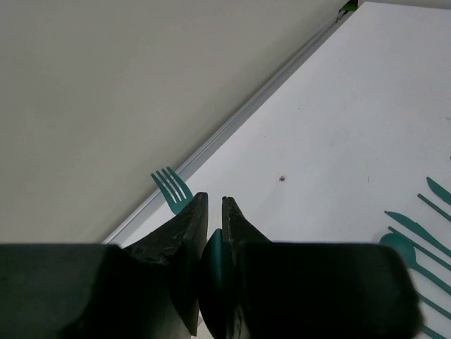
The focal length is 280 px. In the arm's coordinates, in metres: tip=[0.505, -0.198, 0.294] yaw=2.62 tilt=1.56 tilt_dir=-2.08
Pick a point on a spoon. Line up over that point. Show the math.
Spoon: pixel (406, 250)
Spot straight below the gripper: (283, 312)
Gap right in the picture ≈ 0.161 m
Gap up in the picture ≈ 0.059 m
Picture right, in the arm's axes = (cos(yaw), sin(yaw)) = (cos(2.62), sin(2.62)) = (-0.867, 0.498)
Picture up, in the arm's axes = (-sin(yaw), cos(yaw)) = (-0.498, -0.867)
Move = gap right * picture right + gap up * picture up = 0.161 * (-0.867, 0.498) + 0.059 * (-0.498, -0.867) = (-0.169, 0.029) m
New position = tip + move = (0.505, -0.198) + (-0.169, 0.029) = (0.336, -0.169) m
Length of the move = sqrt((-0.169)^2 + 0.029^2) = 0.171 m
Lined up already (within 0.02 m)? 0.171 >= 0.02, so no
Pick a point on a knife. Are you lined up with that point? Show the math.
Knife: pixel (406, 222)
Spot straight below the gripper: (283, 312)
Gap right in the picture ≈ 0.177 m
Gap up in the picture ≈ 0.100 m
Picture right, in the arm's axes = (cos(yaw), sin(yaw)) = (cos(2.62), sin(2.62)) = (-0.867, 0.498)
Picture up, in the arm's axes = (-sin(yaw), cos(yaw)) = (-0.498, -0.867)
Move = gap right * picture right + gap up * picture up = 0.177 * (-0.867, 0.498) + 0.100 * (-0.498, -0.867) = (-0.203, 0.001) m
New position = tip + move = (0.505, -0.198) + (-0.203, 0.001) = (0.302, -0.197) m
Length of the move = sqrt((-0.203)^2 + 0.001^2) = 0.203 m
Lined up (within 0.02 m)? 0.203 >= 0.02, so no
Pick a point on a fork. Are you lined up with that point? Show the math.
Fork: pixel (177, 194)
Spot straight below the gripper: (283, 312)
Gap right in the picture ≈ -0.055 m
Gap up in the picture ≈ 0.052 m
Picture right, in the arm's axes = (cos(yaw), sin(yaw)) = (cos(2.62), sin(2.62)) = (-0.867, 0.498)
Picture up, in the arm's axes = (-sin(yaw), cos(yaw)) = (-0.498, -0.867)
Move = gap right * picture right + gap up * picture up = -0.055 * (-0.867, 0.498) + 0.052 * (-0.498, -0.867) = (0.022, -0.072) m
New position = tip + move = (0.505, -0.198) + (0.022, -0.072) = (0.527, -0.270) m
Length of the move = sqrt(0.022^2 + (-0.072)^2) = 0.075 m
Lined up (within 0.02 m)? 0.075 >= 0.02, so no
